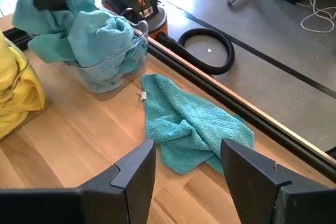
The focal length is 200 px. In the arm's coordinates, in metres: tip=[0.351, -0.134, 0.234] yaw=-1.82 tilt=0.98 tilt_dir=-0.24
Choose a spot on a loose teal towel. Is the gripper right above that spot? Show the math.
Loose teal towel: pixel (190, 127)
Going straight down, the gripper lands at: (180, 217)
Gap right in the picture: about 0.019 m
Gap up in the picture: about 0.132 m
Picture right, in the arm's axes = (cos(yaw), sin(yaw)) = (cos(-1.82), sin(-1.82)) = (-0.247, -0.969)
Picture up, in the arm's axes = (-sin(yaw), cos(yaw)) = (0.969, -0.247)
Move = gap right * picture right + gap up * picture up = 0.019 * (-0.247, -0.969) + 0.132 * (0.969, -0.247) = (0.123, -0.051) m
Target = tip + move = (0.351, -0.134) + (0.123, -0.051) = (0.474, -0.185) m
Distance to move = sqrt(0.123^2 + (-0.051)^2) = 0.133 m
Lined up (within 0.02 m)? 0.133 >= 0.02, so no
